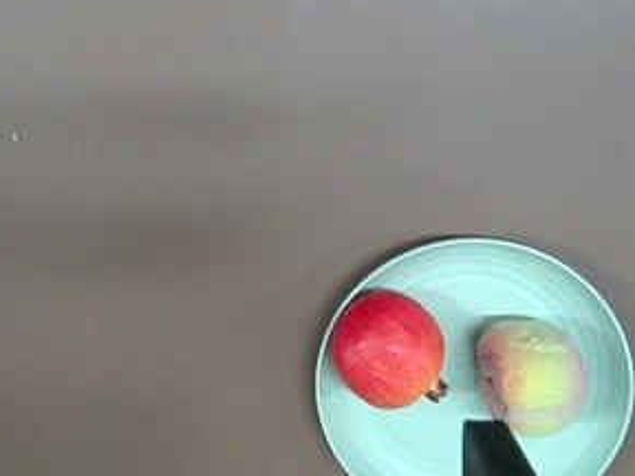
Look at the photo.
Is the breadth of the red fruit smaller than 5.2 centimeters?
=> no
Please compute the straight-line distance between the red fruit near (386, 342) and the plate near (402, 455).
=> 12.6 centimeters
